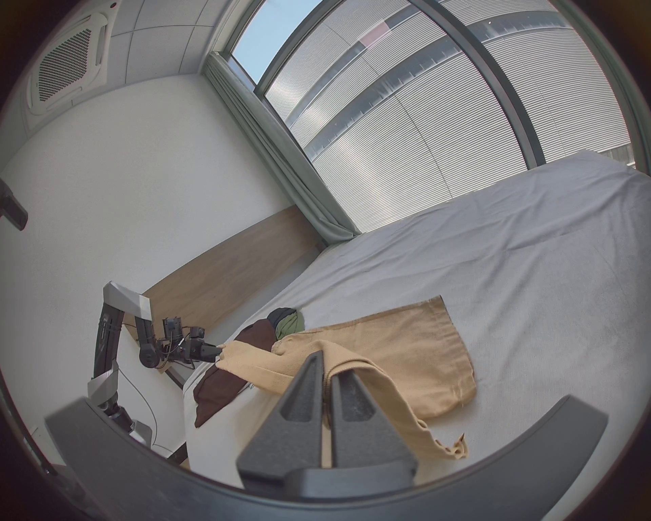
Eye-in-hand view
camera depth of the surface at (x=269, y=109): 1.22 meters
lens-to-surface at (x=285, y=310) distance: 0.68 meters
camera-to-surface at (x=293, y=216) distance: 1.43 meters
